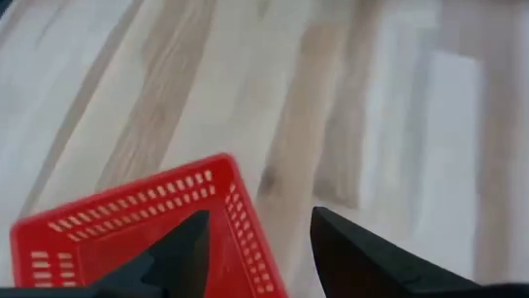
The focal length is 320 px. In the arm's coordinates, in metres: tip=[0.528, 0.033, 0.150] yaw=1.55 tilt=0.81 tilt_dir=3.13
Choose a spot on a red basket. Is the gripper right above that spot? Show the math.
Red basket: pixel (76, 241)
Where the gripper would land: (241, 274)
Error right in the picture ~ -0.129 m
Error up in the picture ~ 0.024 m
Picture right, in the arm's axes = (cos(yaw), sin(yaw)) = (cos(1.55), sin(1.55)) = (0.021, 1.000)
Picture up, in the arm's axes = (-sin(yaw), cos(yaw)) = (-1.000, 0.021)
Move = error right * picture right + error up * picture up = -0.129 * (0.021, 1.000) + 0.024 * (-1.000, 0.021) = (-0.027, -0.128) m
New position = tip + move = (0.528, 0.033) + (-0.027, -0.128) = (0.501, -0.095) m
Distance to move = sqrt((-0.027)**2 + (-0.128)**2) = 0.131 m
Lined up (within 0.02 m)? 0.131 >= 0.02, so no
